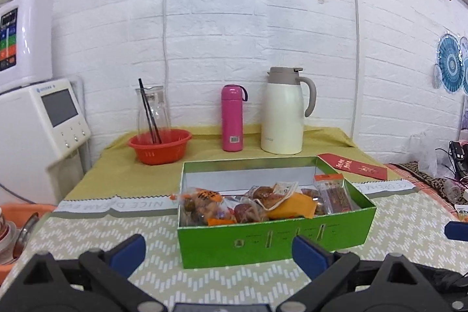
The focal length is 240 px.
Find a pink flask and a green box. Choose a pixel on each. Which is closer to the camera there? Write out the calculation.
Pink flask: at (232, 93), depth ≈ 66.9 cm
Green box: at (264, 241), depth ≈ 29.3 cm
Depths: 29.3 < 66.9
Closer: green box
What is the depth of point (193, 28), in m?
0.64
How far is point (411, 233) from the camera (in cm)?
33.4
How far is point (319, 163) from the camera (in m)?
0.48
